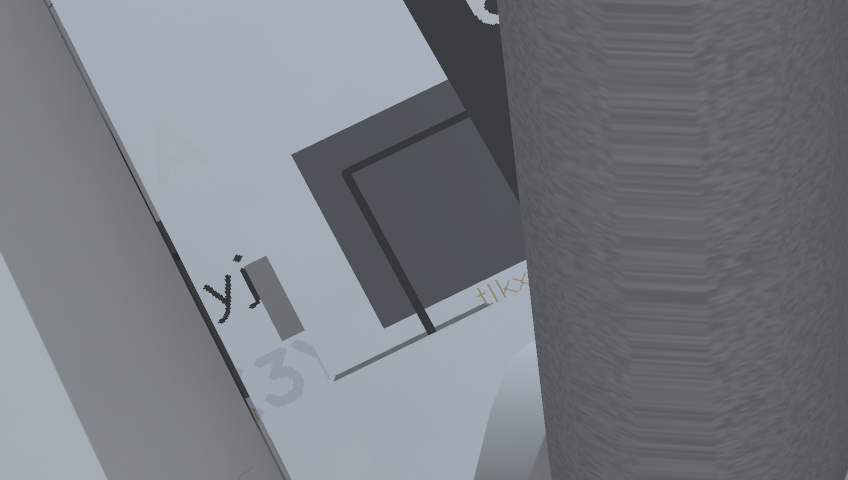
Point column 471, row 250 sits 0.724 metres from the camera.
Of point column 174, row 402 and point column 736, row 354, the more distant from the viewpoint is point column 174, row 402.
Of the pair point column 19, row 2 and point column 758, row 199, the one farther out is point column 19, row 2.
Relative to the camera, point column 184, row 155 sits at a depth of 0.746 metres.
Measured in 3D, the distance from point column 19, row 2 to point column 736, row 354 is 0.399 metres.
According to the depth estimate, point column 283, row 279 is 0.727 metres from the camera.
